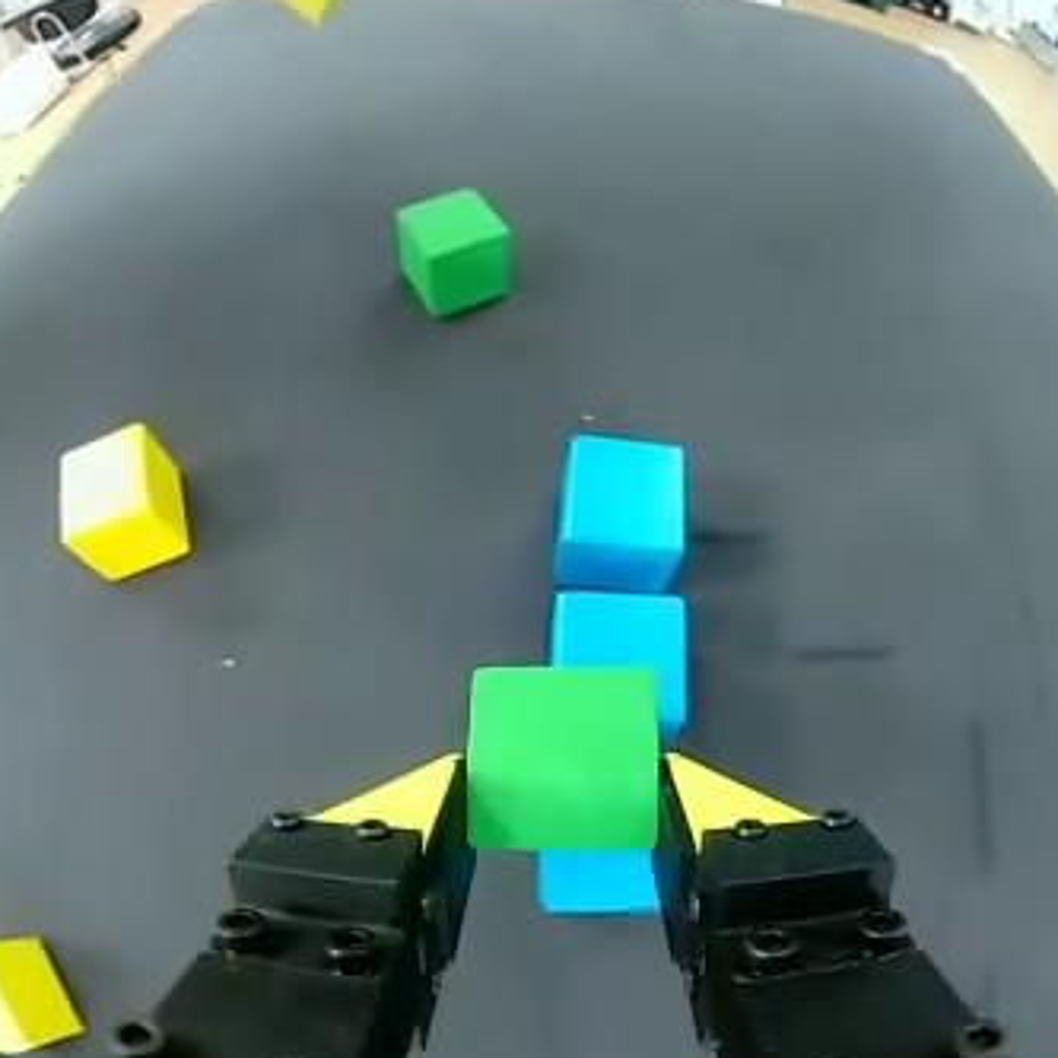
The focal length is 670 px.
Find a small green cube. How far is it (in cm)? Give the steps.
Pixel: (560, 754)
Edge pixels: (465, 759), (659, 759)
Apparent size = 659 - 465 = 194 px
Physical size ≈ 2.9 cm
Depth = focal length * physical size / apparent size = 670 * 2.9 / 194 = 10.0 cm
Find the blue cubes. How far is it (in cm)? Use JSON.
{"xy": [617, 509], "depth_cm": 16.3}
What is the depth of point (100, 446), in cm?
15.5
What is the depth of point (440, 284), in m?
0.210
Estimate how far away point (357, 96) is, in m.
0.294
